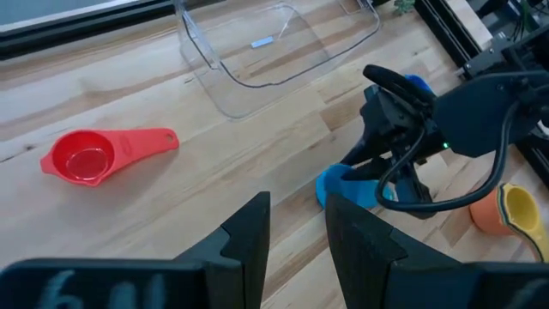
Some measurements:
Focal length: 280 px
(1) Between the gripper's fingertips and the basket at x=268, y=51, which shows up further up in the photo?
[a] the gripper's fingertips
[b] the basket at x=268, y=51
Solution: b
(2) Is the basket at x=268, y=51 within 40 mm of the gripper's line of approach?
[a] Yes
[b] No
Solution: b
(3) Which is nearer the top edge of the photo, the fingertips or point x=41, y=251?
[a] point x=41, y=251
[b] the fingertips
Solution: b
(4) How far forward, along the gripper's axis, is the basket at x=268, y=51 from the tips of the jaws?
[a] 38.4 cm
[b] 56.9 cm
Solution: a
